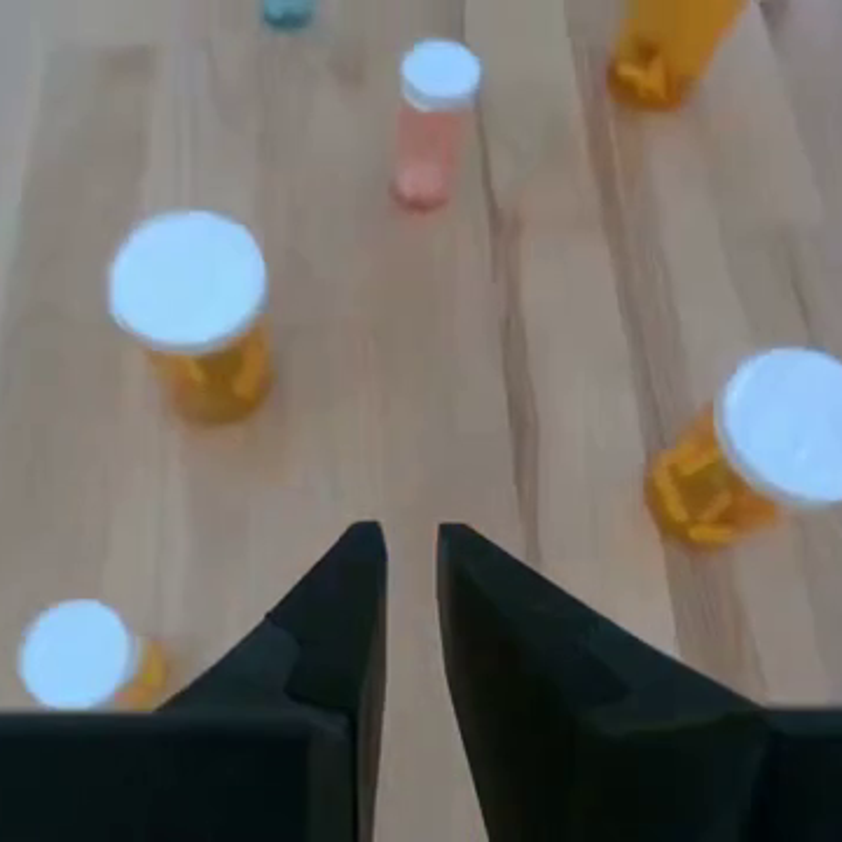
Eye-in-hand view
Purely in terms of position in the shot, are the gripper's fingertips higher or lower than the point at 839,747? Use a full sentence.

In the shot, the gripper's fingertips appear higher than the point at 839,747.

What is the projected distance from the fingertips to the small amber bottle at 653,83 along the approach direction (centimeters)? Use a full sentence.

Only counting the approach direction, the small amber bottle at 653,83 is forward of the fingertip plane by 25.4 centimeters.

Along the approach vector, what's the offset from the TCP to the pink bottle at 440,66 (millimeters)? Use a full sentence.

The approach-axis offset between the TCP and the pink bottle at 440,66 is 183 millimeters.

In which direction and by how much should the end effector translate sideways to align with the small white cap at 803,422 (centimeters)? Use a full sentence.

The lateral offset of the small white cap at 803,422 from the gripper fingertips is 11.2 centimeters to the right.

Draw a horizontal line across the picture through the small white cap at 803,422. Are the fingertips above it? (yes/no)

No.

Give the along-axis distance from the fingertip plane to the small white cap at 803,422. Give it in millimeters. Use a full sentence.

The along-axis distance from the fingertips to the small white cap at 803,422 works out to 94 millimeters.

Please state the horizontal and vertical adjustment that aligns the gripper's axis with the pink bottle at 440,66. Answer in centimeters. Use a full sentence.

The in-plane displacement from the gripper axis to the pink bottle at 440,66 amounts to 2.1 centimeters to the right and 8.3 centimeters up.

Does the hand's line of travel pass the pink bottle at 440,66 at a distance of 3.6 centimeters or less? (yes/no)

no

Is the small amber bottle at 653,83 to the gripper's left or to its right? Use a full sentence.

To reach the small amber bottle at 653,83, the hand has to go right.

